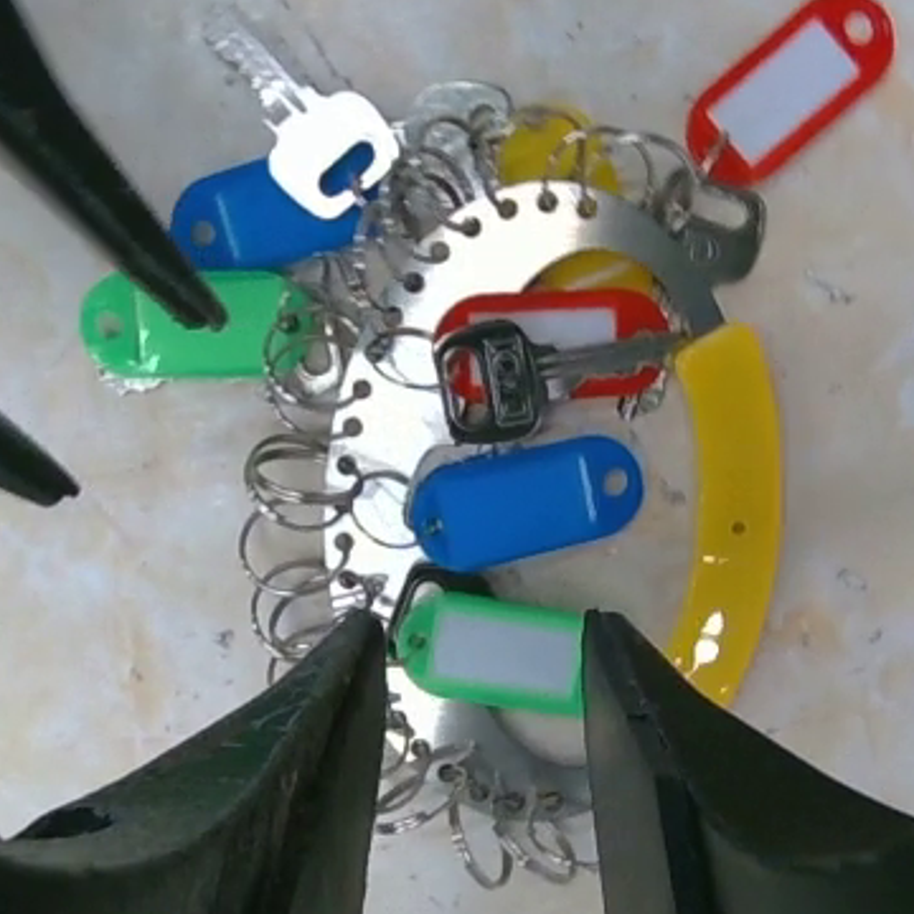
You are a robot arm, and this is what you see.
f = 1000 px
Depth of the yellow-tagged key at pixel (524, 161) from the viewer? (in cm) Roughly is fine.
That's 21 cm.
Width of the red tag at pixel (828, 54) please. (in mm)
The red tag at pixel (828, 54): about 22 mm.
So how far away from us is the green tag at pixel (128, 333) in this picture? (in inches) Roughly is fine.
8 in, roughly.
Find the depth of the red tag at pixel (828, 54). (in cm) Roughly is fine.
Looks like 20 cm.
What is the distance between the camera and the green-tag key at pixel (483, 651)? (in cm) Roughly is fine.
I'd say 21 cm.
